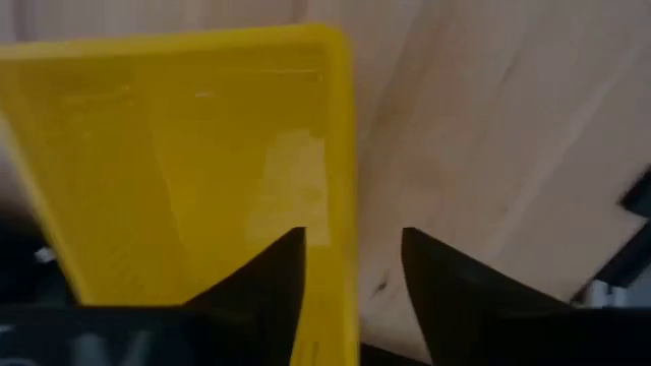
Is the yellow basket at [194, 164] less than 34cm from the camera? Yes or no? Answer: Yes
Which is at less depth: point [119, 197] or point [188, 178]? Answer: point [119, 197]
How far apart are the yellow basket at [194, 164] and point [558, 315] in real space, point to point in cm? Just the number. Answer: 17.8
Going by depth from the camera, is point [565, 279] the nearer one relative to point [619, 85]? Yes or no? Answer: No
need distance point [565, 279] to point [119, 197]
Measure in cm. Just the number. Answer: 26.8
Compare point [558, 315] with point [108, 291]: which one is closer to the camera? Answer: point [558, 315]
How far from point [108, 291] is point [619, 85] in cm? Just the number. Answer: 26.5
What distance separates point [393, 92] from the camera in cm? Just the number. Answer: 16.9
